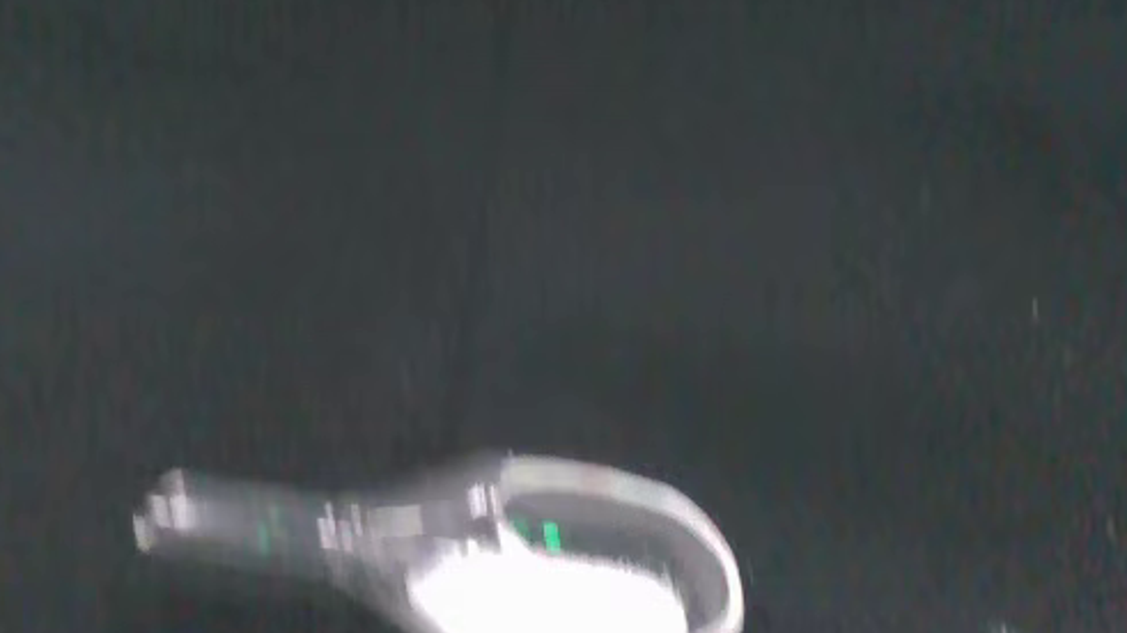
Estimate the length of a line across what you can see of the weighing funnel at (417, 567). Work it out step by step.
True size ~ 10.0 cm
Edges: (210, 567), (737, 567)
Size in the image = 737 - 210 = 527 px
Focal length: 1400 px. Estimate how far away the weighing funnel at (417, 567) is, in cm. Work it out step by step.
Distance from the camera = focal length * true size / size in the image = 1400 * 10.0 / 527 = 26.6 cm
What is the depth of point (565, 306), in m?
0.336
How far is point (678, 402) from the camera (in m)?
0.311
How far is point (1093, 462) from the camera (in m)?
0.303
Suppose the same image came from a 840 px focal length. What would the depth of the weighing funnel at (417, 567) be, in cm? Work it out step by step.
Distance from the camera = focal length * true size / size in the image = 840 * 10.0 / 527 = 15.9 cm
